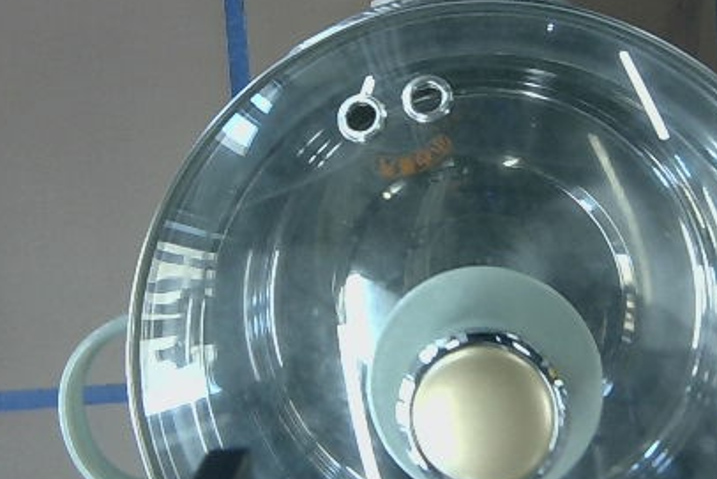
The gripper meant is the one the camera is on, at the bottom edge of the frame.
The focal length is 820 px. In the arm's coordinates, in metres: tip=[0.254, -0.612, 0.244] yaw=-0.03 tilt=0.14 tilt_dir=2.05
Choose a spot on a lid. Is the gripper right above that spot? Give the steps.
Lid: pixel (456, 342)
Spot straight below the gripper: (496, 391)
Error right in the image ≈ -0.010 m
Error up in the image ≈ 0.012 m
Image right, in the arm's axes = (cos(yaw), sin(yaw)) = (cos(-0.03), sin(-0.03)) = (1.000, -0.030)
Image up, in the arm's axes = (-sin(yaw), cos(yaw)) = (0.030, 1.000)
Move = error right × image right + error up × image up = -0.010 × (1.000, -0.030) + 0.012 × (0.030, 1.000) = (-0.010, 0.012) m
Goal = tip + move = (0.254, -0.612) + (-0.010, 0.012) = (0.244, -0.600) m
Distance to move = √((-0.010)² + 0.012²) = 0.016 m
Lined up (within 0.02 m)? 0.016 < 0.02, so yes
